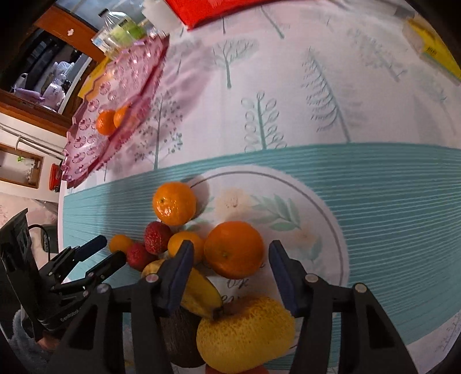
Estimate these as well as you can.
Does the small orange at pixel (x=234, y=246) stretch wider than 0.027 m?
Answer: yes
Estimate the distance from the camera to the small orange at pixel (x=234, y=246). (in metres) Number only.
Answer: 0.11
